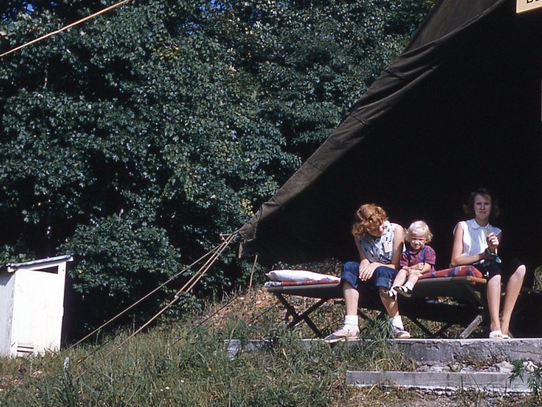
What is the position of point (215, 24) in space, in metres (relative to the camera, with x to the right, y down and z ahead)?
(-1.10, -3.55, 18.33)

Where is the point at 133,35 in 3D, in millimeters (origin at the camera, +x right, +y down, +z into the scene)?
(-2294, -2808, 15482)

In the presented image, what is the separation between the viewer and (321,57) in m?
17.0

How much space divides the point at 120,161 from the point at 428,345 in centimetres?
1011

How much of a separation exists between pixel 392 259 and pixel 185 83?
933cm

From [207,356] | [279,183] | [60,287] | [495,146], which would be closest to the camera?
[207,356]

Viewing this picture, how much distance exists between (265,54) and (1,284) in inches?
292

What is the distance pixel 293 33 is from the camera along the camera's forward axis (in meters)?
17.5

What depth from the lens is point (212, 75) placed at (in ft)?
52.7

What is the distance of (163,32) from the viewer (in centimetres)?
1619

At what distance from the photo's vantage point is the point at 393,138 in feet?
25.6

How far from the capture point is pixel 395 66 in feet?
23.0

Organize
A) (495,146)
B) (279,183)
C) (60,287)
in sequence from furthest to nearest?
(279,183) → (60,287) → (495,146)

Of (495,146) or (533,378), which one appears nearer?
(533,378)

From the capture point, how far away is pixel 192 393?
586 cm

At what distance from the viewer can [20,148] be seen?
15083 mm

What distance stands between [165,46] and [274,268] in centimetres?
435

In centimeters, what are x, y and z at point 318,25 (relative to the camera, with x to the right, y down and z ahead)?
(90, -335, 1746)

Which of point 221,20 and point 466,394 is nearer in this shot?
point 466,394

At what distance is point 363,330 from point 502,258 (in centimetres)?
242

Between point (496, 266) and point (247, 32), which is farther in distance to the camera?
point (247, 32)

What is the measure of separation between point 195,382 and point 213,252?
2636 mm

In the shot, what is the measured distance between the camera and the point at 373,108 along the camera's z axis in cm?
718
